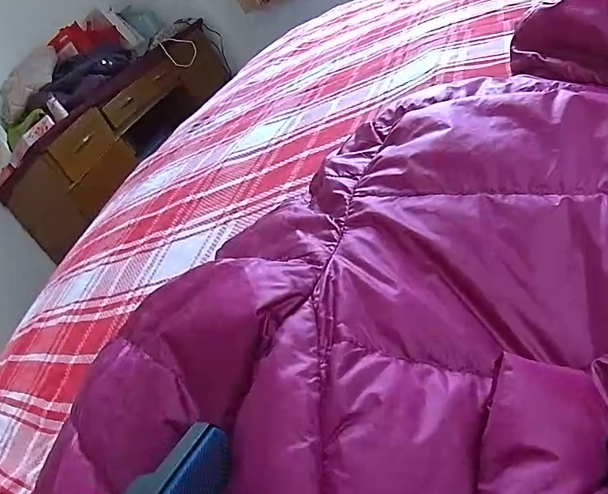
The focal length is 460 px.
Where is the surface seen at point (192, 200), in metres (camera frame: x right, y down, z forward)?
(-0.101, -0.042, 0.406)

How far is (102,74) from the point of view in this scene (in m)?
1.694

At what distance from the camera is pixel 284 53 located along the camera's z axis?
843mm

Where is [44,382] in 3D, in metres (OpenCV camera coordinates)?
(-0.218, 0.099, 0.323)

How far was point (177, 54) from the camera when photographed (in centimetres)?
198.0

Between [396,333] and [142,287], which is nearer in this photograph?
[396,333]

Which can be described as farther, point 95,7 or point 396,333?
point 95,7

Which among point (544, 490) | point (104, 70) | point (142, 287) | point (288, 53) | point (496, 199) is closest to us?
point (544, 490)

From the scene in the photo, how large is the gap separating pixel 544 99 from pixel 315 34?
2.606 feet

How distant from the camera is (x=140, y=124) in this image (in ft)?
6.344

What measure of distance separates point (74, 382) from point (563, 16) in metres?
0.373

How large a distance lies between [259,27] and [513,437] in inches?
89.73

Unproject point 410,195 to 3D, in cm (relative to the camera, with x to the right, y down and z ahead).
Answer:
(3.4, -1.7, 14.9)

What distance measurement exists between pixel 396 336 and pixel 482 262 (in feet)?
0.106

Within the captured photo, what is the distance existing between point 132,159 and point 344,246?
5.837ft

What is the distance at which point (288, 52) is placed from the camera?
0.831 metres

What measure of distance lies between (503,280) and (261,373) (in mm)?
68

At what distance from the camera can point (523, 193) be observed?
0.427 ft

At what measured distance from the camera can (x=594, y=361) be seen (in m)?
0.098

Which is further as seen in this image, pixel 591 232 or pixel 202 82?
pixel 202 82

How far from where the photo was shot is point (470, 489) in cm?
8.2

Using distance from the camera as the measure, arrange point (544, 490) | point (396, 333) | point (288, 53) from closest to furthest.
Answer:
1. point (544, 490)
2. point (396, 333)
3. point (288, 53)

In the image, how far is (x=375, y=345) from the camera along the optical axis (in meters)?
0.110
